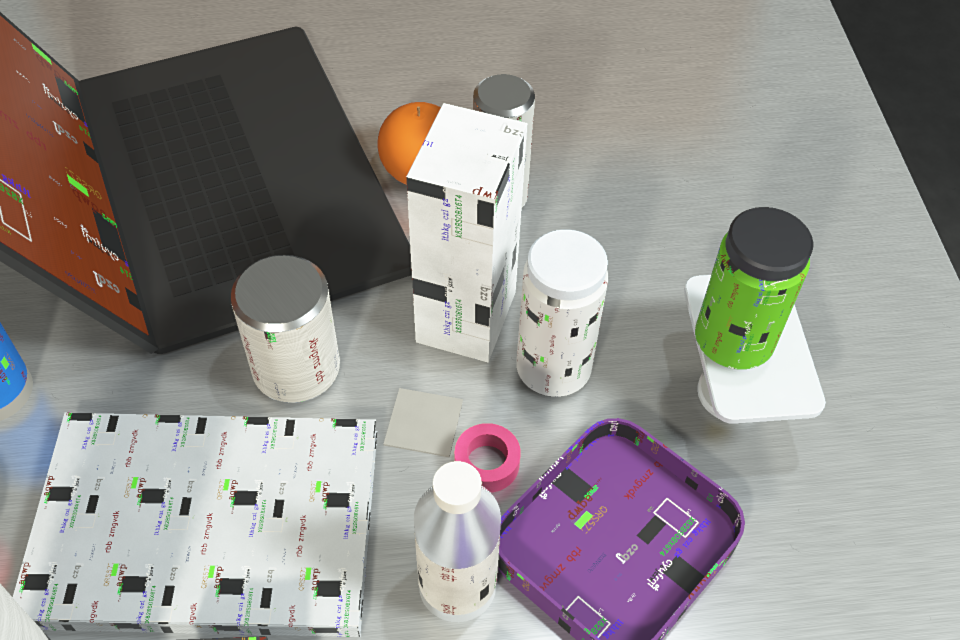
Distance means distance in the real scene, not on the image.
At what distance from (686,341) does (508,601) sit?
0.283m

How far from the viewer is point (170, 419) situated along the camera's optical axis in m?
0.858

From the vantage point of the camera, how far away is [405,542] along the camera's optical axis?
2.692ft

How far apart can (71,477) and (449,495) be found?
0.338 meters

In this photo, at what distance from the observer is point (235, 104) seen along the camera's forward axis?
108.0 cm

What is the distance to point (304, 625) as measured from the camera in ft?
2.502

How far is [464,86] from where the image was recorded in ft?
3.670

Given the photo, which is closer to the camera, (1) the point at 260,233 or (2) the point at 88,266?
(2) the point at 88,266

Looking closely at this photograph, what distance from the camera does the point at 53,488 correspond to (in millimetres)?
821

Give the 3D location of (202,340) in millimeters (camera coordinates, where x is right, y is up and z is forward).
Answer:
(-238, -18, 923)

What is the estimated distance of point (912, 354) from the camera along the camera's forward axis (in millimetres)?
930

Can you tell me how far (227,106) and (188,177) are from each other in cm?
10.0

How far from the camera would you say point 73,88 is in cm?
107.1

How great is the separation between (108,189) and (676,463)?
577mm

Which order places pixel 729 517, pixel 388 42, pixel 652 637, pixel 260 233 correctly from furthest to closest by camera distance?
1. pixel 388 42
2. pixel 260 233
3. pixel 729 517
4. pixel 652 637

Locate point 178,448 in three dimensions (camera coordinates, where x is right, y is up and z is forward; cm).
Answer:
(-23.6, -10.1, 84.3)

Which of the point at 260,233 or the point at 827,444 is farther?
the point at 260,233
